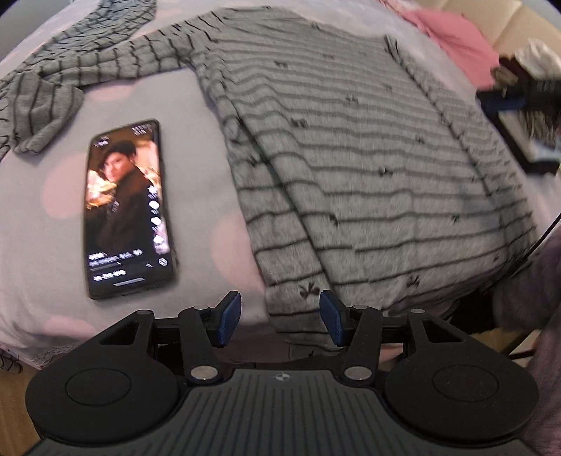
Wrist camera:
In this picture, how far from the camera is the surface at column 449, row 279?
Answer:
It's 0.22m away.
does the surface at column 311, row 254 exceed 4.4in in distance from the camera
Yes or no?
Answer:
yes
